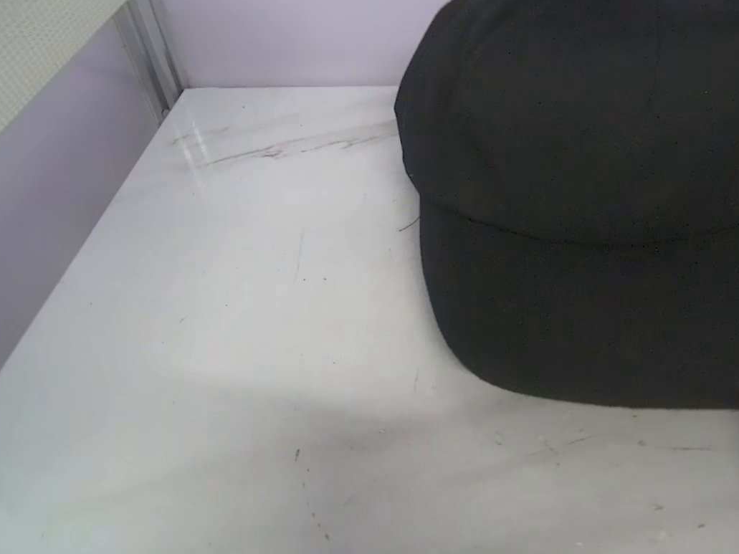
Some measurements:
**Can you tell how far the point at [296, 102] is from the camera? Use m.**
0.434 m.

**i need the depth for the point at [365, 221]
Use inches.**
13.1 in.

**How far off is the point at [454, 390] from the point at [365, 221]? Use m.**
0.131 m.

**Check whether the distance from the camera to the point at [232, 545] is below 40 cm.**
Yes.

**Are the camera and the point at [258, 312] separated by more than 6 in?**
Yes.

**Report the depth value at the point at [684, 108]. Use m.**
0.223 m.

